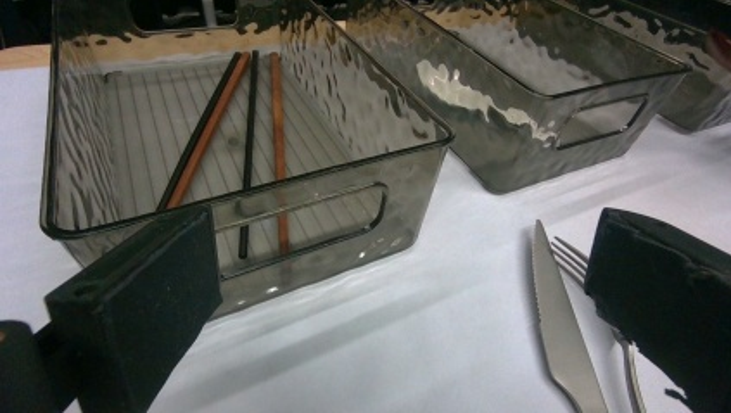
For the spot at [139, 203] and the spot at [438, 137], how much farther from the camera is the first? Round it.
approximately 0.04 m
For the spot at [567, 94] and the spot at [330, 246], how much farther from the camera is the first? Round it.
approximately 0.03 m
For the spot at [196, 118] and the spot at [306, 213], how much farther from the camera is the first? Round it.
approximately 0.06 m
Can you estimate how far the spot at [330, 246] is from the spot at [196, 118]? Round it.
approximately 0.17 m
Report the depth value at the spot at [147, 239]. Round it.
approximately 0.07 m
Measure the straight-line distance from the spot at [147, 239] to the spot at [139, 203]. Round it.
approximately 0.18 m
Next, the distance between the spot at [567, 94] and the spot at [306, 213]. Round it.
approximately 0.17 m
